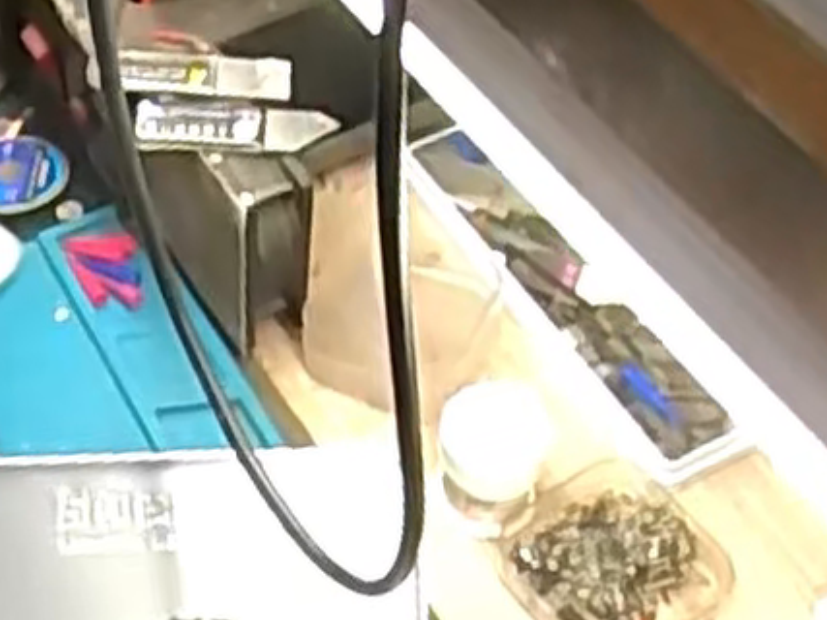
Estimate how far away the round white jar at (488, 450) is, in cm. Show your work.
Endpoints: (495, 379), (494, 505)
Real span: about 4.3 cm
Span in pixels = sqrt((495 - 494)^2 + (505 - 379)^2) = 126 px
Focal length: about 1420 px
Depth = focal length * real span / span in pixels = 1420 * 4.3 / 126 = 48.5 cm
